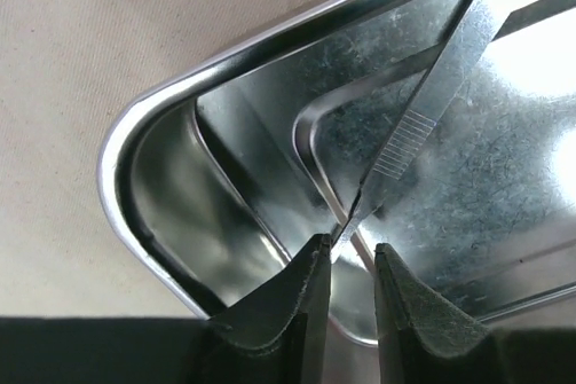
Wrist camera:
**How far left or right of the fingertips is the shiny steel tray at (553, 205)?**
7.0 centimetres to the right.

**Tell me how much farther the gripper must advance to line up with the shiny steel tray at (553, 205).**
1.5 centimetres.

